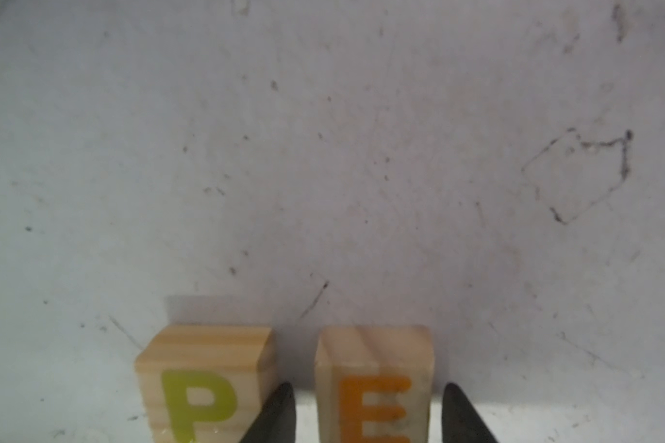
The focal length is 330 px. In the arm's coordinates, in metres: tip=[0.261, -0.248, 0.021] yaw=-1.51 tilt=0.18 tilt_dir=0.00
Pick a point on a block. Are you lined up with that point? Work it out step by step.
Block: pixel (375, 364)
Where the gripper would land: (372, 403)
Gap right in the image ≈ 0.000 m
Gap up in the image ≈ 0.022 m
Image right, in the arm's axes = (cos(yaw), sin(yaw)) = (cos(-1.51), sin(-1.51)) = (0.061, -0.998)
Image up, in the arm's axes = (-sin(yaw), cos(yaw)) = (0.998, 0.061)
Move = gap right × image right + gap up × image up = 0.000 × (0.061, -0.998) + 0.022 × (0.998, 0.061) = (0.022, 0.001) m
New position = tip + move = (0.261, -0.248) + (0.022, 0.001) = (0.283, -0.247) m
Distance to move = √(0.022² + 0.001²) = 0.022 m
Lined up (within 0.02 m)? 0.022 ≥ 0.02, so no
